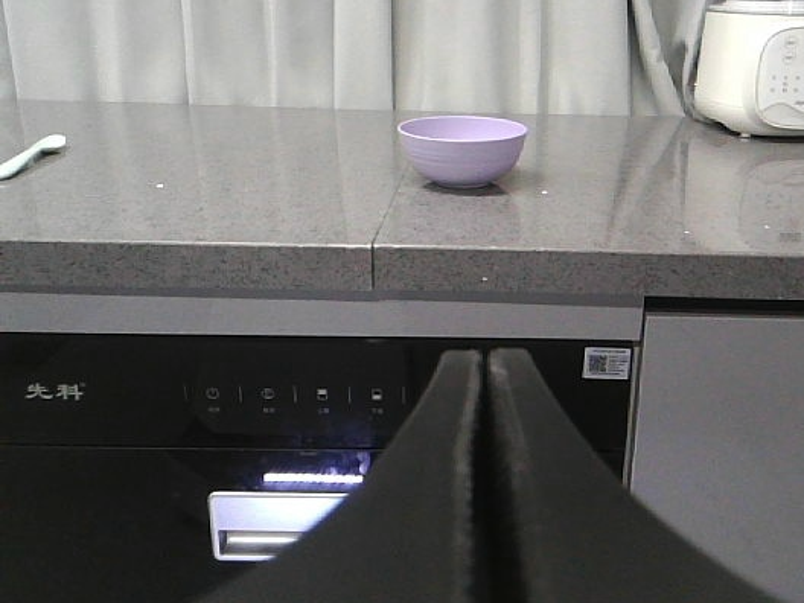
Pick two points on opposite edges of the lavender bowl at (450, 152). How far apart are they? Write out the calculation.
Actual size ≈ 11.4 cm
Edge pixels: (405, 152), (520, 152)
Size in the image = 520 - 405 = 115 px
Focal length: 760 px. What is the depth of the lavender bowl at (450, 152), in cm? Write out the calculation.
Distance from the camera = focal length × actual size / size in the image = 760 × 11.4 / 115 = 75.3 cm
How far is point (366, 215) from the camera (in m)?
0.690
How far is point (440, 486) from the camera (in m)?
0.079
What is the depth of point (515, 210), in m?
0.716
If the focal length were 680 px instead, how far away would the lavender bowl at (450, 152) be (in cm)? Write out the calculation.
Distance from the camera = focal length × actual size / size in the image = 680 × 11.4 / 115 = 67.4 cm
